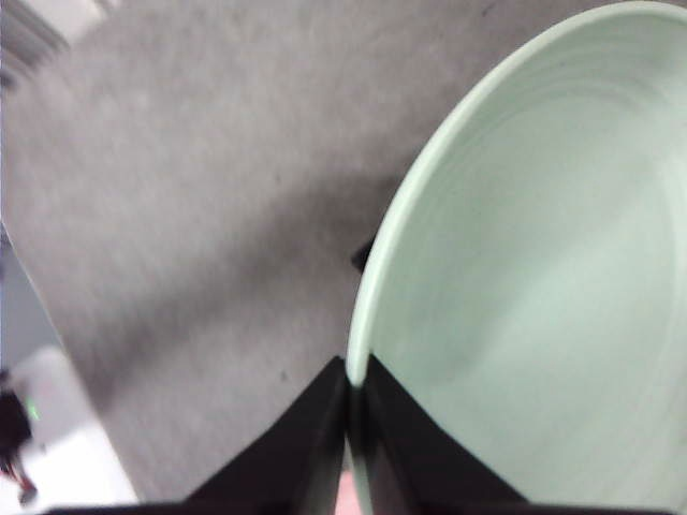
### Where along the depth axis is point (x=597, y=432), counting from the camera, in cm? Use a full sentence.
The camera sees point (x=597, y=432) at a depth of 17.4 centimeters.

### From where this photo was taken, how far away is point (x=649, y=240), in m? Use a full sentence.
The depth of point (x=649, y=240) is 0.171 meters.

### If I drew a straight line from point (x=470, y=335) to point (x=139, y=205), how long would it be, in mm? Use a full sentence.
A straight line from point (x=470, y=335) to point (x=139, y=205) would be 415 millimeters long.

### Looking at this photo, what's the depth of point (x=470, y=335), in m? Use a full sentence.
The distance between the lens and point (x=470, y=335) is 0.144 meters.

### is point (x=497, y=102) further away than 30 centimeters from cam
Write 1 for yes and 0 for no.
0

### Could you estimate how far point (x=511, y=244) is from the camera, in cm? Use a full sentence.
Seen from the camera, point (x=511, y=244) lies at a depth of 14.3 centimeters.

